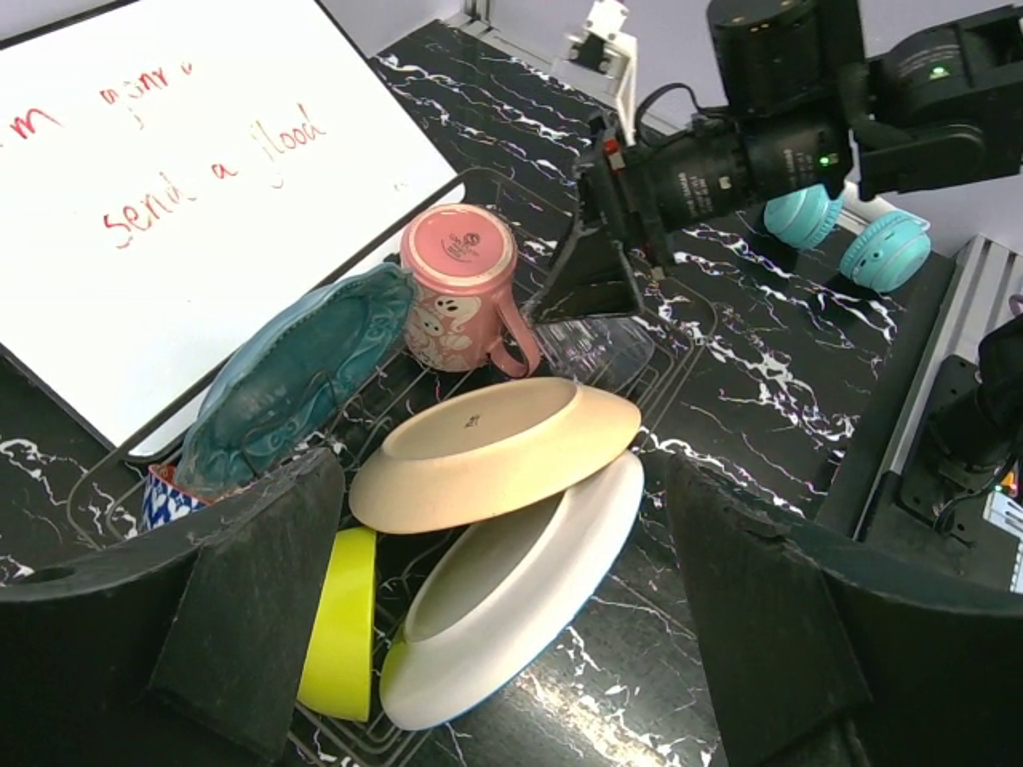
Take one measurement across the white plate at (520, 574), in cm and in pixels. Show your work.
Actual size ≈ 18.8 cm
Opposite edges: (390, 718), (630, 452)
Size in pixels = sqrt((630 - 390)^2 + (718 - 452)^2) = 358 px
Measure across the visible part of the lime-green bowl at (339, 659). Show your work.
Actual size ≈ 9.9 cm
Opposite edges: (333, 716), (342, 531)
Size in pixels = sqrt((342 - 333)^2 + (716 - 531)^2) = 185 px
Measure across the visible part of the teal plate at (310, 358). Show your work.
Actual size ≈ 18.2 cm
Opposite edges: (181, 486), (399, 268)
Size in pixels = sqrt((399 - 181)^2 + (486 - 268)^2) = 308 px
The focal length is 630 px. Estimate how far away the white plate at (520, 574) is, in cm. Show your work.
Depth = focal length * actual size / size in pixels = 630 * 18.8 / 358 = 33.1 cm
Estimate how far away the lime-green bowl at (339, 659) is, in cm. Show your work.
Depth = focal length * actual size / size in pixels = 630 * 9.9 / 185 = 33.7 cm
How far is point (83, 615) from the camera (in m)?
0.060
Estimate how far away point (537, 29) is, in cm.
87.2
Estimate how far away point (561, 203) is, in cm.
69.0
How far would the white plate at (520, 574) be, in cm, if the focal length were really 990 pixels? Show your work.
Depth = focal length * actual size / size in pixels = 990 * 18.8 / 358 = 52.0 cm
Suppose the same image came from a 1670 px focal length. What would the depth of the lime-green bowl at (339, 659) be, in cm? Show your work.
Depth = focal length * actual size / size in pixels = 1670 * 9.9 / 185 = 89.4 cm
